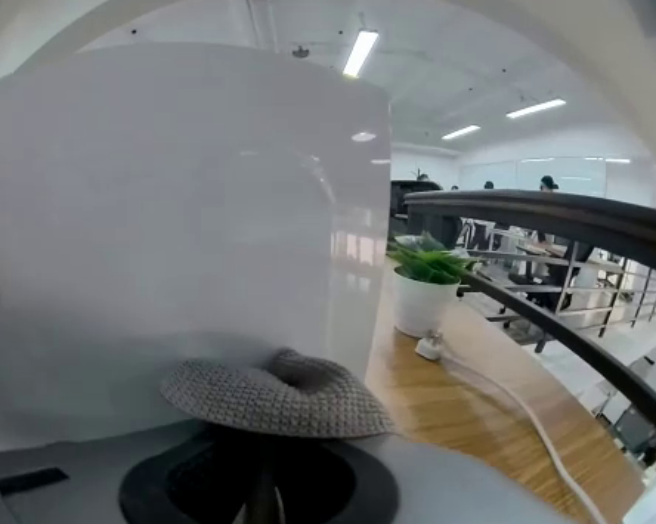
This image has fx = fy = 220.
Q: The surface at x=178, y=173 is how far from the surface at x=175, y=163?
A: approx 0.4 cm
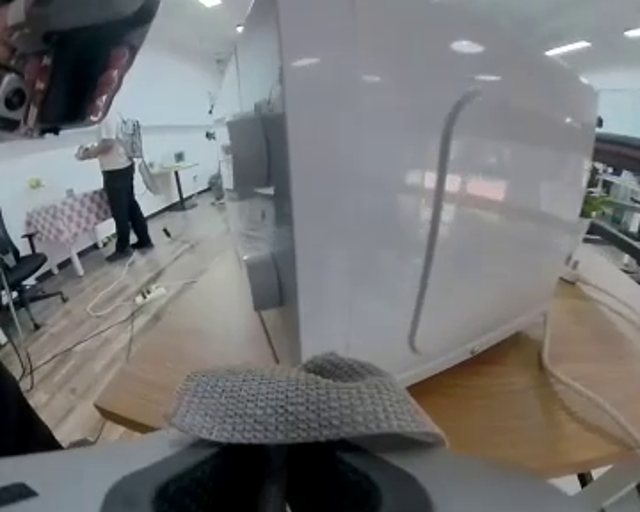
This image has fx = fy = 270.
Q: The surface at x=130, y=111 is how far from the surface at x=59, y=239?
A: approx 231.3 cm
